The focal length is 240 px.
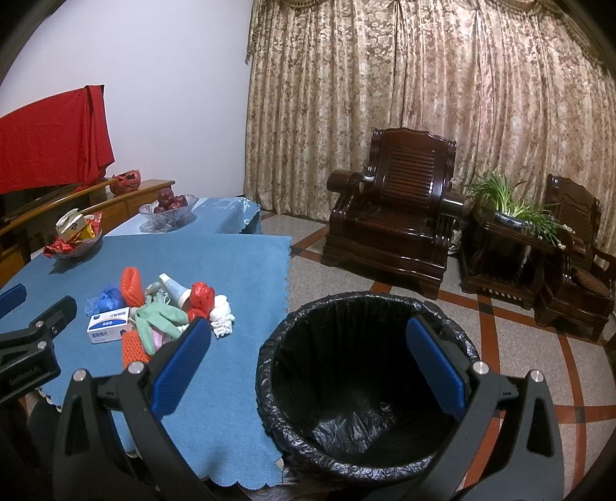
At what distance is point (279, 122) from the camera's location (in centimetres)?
222.8

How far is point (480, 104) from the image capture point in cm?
122.6

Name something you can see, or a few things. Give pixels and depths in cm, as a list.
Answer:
- dark wooden armchair (396, 227): 131.6 cm
- black-lined bin (366, 385): 47.3 cm
- plant stand (512, 239): 104.5 cm

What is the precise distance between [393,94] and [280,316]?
2000 millimetres

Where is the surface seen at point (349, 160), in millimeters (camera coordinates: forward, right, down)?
(2105, 374, -879)

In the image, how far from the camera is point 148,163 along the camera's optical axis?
1.554m

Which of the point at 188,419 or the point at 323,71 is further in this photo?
the point at 323,71

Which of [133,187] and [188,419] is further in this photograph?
[133,187]

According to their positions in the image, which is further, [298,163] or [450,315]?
[298,163]

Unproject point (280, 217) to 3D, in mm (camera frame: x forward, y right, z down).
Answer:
(2500, -311, -382)

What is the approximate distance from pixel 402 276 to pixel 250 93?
2.538m

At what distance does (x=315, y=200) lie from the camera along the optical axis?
7.904 feet

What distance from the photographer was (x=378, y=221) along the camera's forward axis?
4.587 ft

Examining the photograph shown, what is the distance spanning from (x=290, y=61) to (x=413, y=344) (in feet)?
9.013

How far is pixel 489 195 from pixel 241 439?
178.1 cm

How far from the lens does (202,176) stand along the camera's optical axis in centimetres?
214.8

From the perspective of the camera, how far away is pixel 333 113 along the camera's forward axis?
1.977 metres

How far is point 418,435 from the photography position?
306 mm
